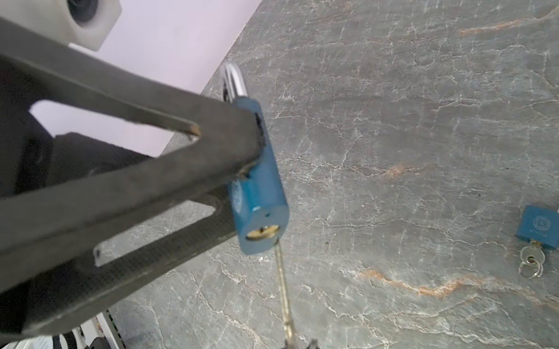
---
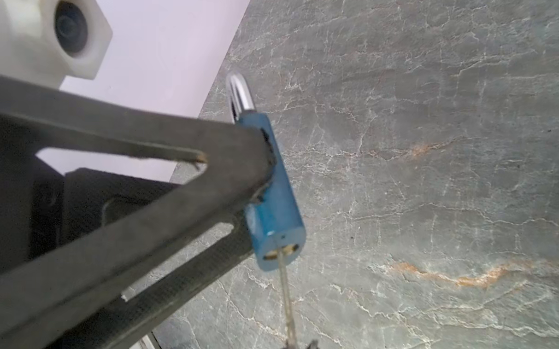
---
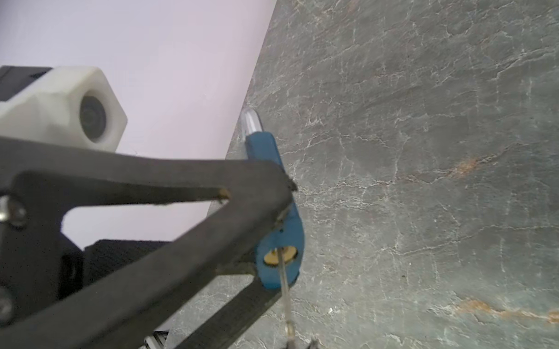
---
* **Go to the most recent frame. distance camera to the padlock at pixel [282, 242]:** 9 centimeters.
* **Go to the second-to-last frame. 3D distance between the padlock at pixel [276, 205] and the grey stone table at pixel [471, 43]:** 29 centimeters.
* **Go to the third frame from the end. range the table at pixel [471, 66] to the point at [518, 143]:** 10 centimeters.
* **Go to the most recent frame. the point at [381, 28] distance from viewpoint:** 37 centimeters.
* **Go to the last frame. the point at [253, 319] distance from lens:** 10 centimeters.
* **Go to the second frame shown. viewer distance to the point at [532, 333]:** 19 centimeters.
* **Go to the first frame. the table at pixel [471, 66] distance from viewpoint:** 31 centimeters.
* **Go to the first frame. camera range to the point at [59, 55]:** 8 centimeters.
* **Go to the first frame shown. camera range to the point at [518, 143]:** 26 centimeters.
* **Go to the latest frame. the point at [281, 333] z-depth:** 34 centimeters.
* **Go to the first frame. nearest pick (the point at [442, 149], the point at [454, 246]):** The point at [454, 246].
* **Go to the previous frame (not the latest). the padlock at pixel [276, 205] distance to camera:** 8 centimeters.
